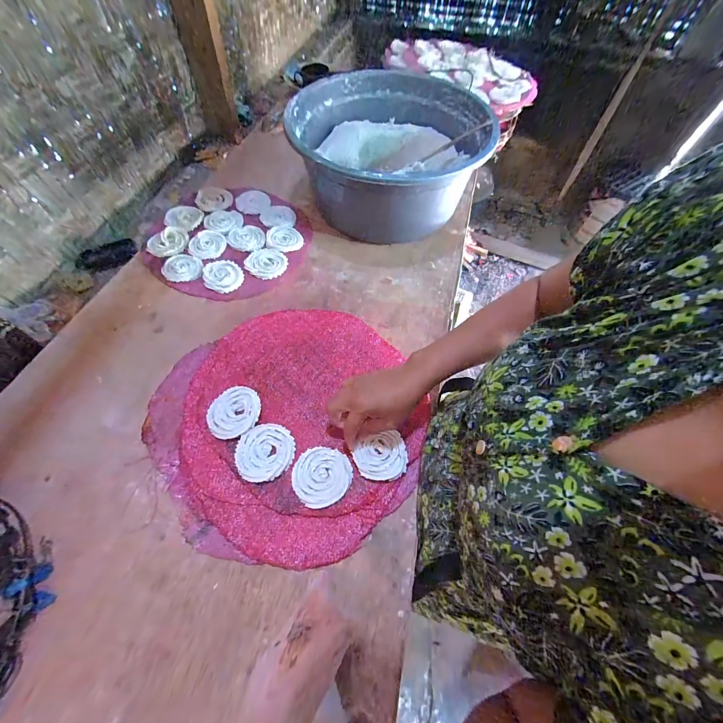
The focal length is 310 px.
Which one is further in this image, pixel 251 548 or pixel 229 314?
pixel 229 314

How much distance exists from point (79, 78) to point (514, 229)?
2.19 m

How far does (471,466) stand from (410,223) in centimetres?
60.9

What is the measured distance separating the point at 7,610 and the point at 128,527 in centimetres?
12.3

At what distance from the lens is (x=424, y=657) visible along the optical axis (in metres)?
1.05

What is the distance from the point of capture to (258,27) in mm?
1058

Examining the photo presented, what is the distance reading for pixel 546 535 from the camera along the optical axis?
0.21 metres

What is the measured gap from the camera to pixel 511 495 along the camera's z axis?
0.24 m

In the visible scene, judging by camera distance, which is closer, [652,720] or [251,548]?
[652,720]

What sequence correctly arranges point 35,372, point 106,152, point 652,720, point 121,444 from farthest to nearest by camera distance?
1. point 106,152
2. point 35,372
3. point 121,444
4. point 652,720

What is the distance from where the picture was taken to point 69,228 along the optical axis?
0.68 m

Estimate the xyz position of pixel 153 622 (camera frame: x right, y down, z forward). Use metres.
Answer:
(-0.232, 0.290, 0.349)

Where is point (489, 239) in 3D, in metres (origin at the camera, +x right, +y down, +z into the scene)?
(0.847, -0.804, 2.070)

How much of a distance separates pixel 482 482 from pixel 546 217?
237.6 cm

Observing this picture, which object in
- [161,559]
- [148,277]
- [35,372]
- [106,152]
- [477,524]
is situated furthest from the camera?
[106,152]

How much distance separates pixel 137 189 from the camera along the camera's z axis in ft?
2.63

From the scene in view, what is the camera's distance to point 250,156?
971 millimetres

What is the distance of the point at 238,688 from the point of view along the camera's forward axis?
0.32 meters

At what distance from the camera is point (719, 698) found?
12.9cm

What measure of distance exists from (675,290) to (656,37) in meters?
2.38

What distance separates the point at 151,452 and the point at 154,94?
0.90 meters

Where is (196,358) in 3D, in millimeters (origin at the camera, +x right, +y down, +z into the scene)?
(-271, -4, 514)

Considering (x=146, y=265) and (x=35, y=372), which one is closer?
(x=35, y=372)
